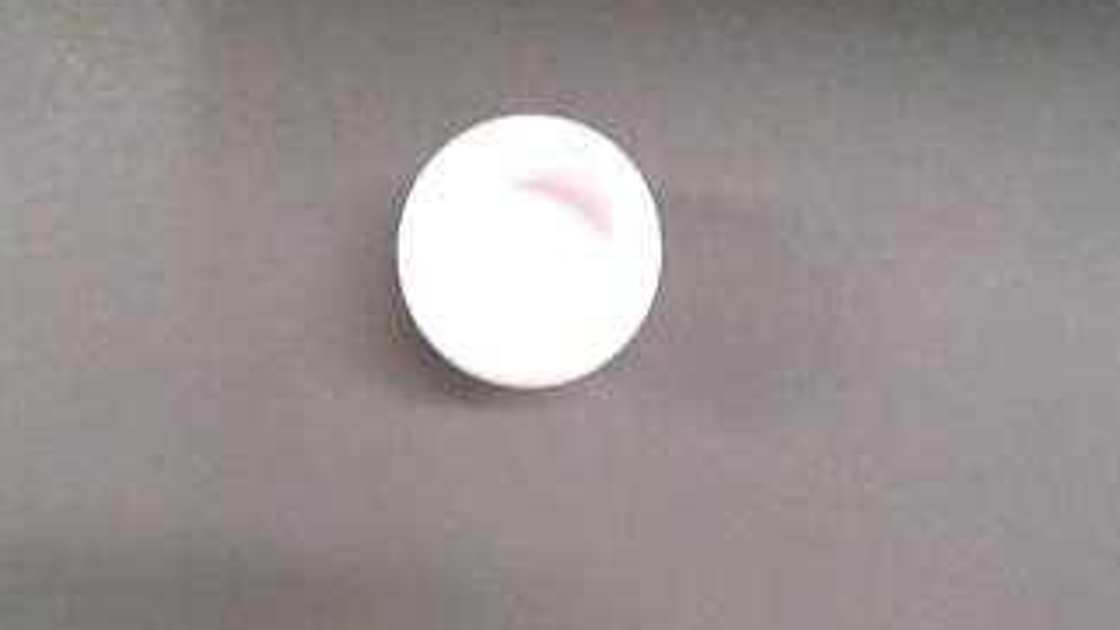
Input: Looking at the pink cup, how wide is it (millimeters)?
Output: 80
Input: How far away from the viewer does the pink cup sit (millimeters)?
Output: 464
